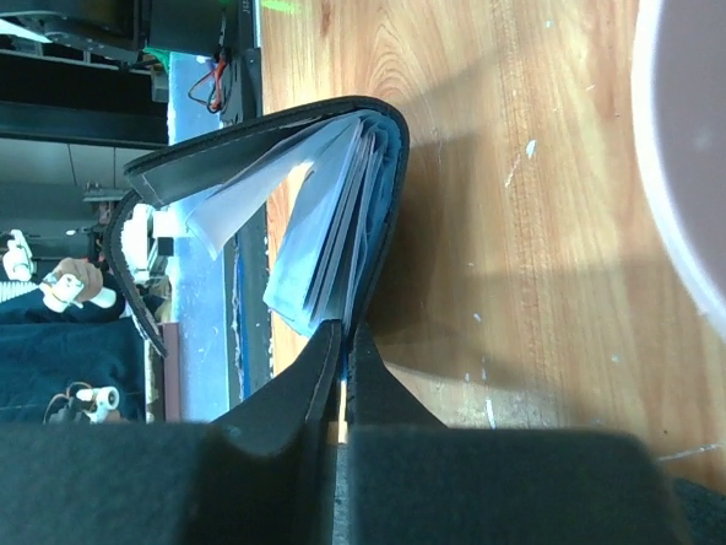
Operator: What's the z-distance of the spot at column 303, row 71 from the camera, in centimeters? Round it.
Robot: 28
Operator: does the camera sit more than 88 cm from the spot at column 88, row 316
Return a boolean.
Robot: True
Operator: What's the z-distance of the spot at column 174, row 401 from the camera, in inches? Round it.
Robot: 28
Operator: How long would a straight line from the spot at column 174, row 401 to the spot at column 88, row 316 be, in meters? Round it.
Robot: 0.59
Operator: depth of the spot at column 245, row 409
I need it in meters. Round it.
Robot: 0.09
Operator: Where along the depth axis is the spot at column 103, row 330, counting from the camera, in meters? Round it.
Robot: 1.16
